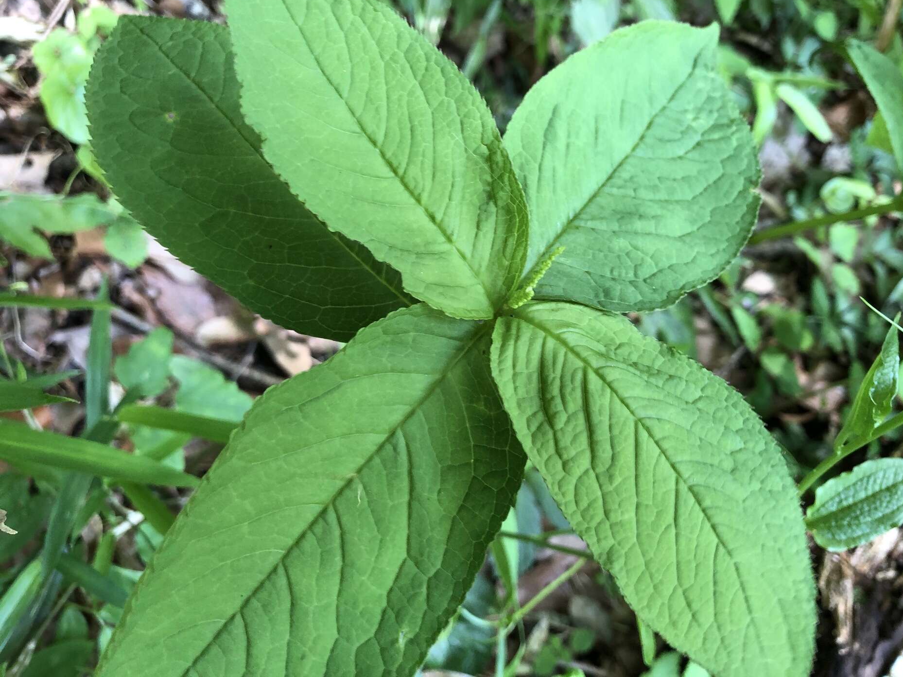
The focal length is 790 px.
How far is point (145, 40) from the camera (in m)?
0.188
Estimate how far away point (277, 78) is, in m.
0.155
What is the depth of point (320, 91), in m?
0.158
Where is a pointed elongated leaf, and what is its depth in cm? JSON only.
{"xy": [221, 181], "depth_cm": 18.7}
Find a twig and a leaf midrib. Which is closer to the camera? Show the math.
Twig: pixel (202, 353), depth ≈ 35.6 cm
Leaf midrib: pixel (368, 136), depth ≈ 16.2 cm
Compare the depths: 16.2 < 35.6
Closer to the camera: leaf midrib
